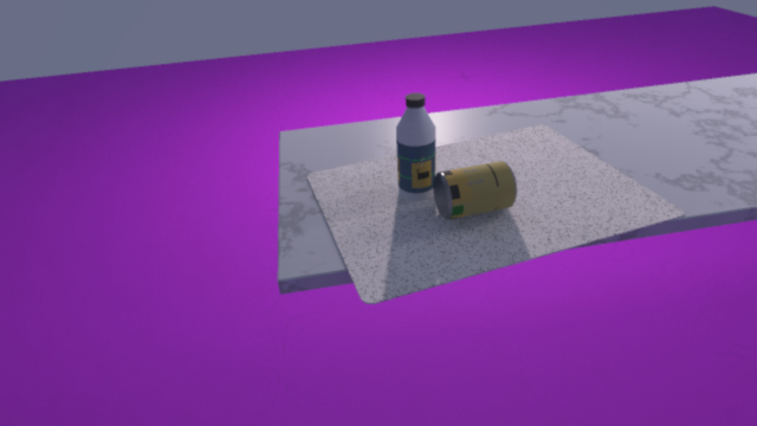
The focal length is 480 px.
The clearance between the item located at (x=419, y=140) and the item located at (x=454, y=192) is 0.019 m.
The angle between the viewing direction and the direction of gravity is 56 degrees.
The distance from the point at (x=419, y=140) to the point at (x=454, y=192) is 0.101 m.
